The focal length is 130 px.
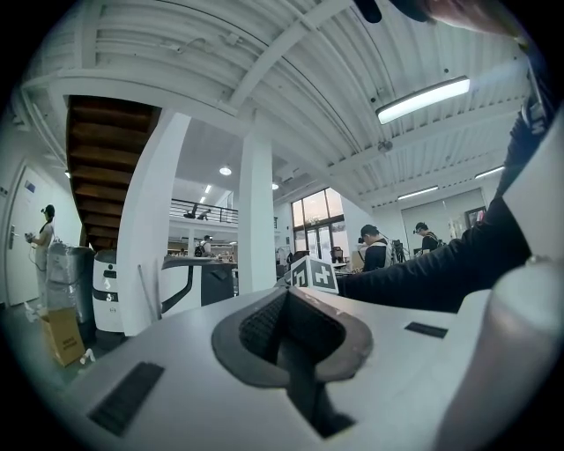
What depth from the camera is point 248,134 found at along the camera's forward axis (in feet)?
4.152

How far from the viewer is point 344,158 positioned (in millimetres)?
2153

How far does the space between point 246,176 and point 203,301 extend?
3.835 feet

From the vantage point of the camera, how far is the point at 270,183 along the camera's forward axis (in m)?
1.162

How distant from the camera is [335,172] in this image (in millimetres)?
2290

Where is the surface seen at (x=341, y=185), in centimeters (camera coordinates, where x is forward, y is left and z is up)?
(266.4, -118.0, 77.7)

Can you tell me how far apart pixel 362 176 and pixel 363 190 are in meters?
0.855

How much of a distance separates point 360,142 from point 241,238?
2165 mm

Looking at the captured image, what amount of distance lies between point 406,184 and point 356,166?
6.868ft

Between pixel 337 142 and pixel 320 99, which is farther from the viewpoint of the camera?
pixel 337 142

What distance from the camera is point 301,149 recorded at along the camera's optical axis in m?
1.759

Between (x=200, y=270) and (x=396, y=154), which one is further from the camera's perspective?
(x=396, y=154)

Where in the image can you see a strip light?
(424, 99)

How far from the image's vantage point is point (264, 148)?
3.988 ft

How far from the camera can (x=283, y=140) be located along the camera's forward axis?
1496 millimetres

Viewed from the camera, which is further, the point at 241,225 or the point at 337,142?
the point at 337,142

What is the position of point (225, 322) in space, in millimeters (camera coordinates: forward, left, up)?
(60, 34, -57)

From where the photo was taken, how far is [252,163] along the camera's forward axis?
1.072m
